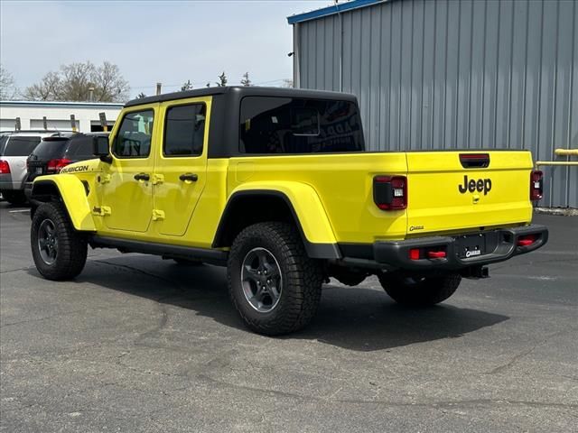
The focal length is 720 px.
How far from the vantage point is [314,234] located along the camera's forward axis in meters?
5.20

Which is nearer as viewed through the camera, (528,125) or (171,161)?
(171,161)

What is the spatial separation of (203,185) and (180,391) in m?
2.23

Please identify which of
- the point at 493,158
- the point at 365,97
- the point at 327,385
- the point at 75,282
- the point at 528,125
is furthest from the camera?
the point at 365,97

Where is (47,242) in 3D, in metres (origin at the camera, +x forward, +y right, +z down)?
(8.41, -2.83, 0.30)

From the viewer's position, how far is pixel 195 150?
6379 millimetres

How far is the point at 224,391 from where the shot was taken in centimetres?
440

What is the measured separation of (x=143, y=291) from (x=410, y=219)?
12.4 ft

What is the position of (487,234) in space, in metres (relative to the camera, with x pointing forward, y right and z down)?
(5.39, 1.49, 0.14)

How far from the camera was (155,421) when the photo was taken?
12.9 ft

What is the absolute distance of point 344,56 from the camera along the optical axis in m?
18.5

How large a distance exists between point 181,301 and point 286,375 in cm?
268

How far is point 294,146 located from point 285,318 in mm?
1847

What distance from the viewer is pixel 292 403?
4.18 m

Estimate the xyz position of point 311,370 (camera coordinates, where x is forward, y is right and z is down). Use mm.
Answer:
(4805, 148, 1032)

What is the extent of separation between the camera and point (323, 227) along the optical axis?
5.20 metres

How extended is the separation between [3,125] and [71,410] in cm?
5327

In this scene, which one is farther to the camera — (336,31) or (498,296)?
(336,31)

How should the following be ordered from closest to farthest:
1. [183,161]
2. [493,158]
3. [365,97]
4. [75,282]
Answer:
[493,158], [183,161], [75,282], [365,97]

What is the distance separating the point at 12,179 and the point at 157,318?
13.9 meters

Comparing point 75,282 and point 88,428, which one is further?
point 75,282

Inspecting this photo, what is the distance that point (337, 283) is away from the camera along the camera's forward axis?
8.10 meters

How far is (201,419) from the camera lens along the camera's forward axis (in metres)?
3.96
